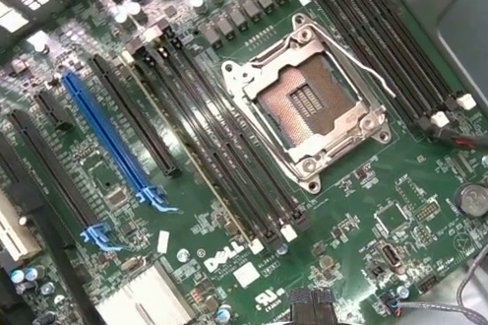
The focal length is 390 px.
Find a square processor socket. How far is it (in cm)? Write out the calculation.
Position in the image: (303, 95)
Edge pixels: (274, 45), (349, 150)
Apparent size = sqrt((349 - 274)**2 + (150 - 45)**2) = 129 px
Actual size ~ 8.3 cm
Distance from the camera = focal length * actual size / apparent size = 390 * 8.3 / 129 = 25.1 cm
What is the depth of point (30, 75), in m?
0.251
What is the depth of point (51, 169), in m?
0.239
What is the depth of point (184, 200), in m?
0.248
